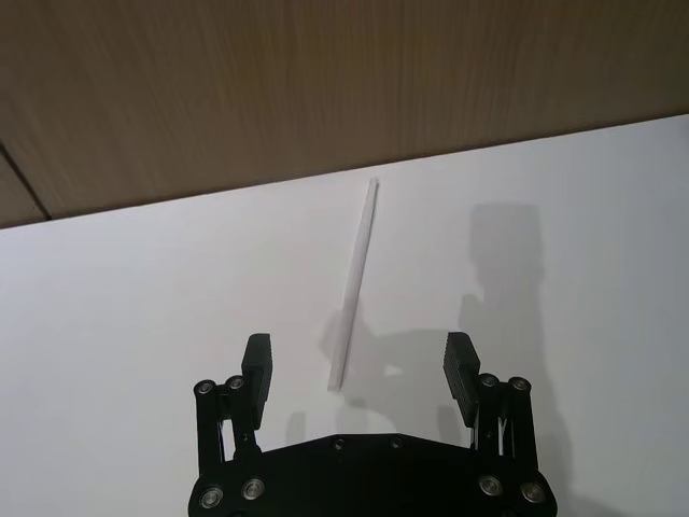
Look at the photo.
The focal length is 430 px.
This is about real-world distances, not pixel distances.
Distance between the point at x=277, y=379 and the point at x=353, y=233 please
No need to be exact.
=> around 14 cm
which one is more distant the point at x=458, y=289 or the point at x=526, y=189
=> the point at x=526, y=189
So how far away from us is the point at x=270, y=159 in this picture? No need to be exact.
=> around 39 cm
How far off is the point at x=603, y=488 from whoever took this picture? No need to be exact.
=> around 20 cm
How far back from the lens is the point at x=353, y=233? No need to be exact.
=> around 34 cm
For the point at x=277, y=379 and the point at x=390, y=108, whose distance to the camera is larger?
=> the point at x=390, y=108
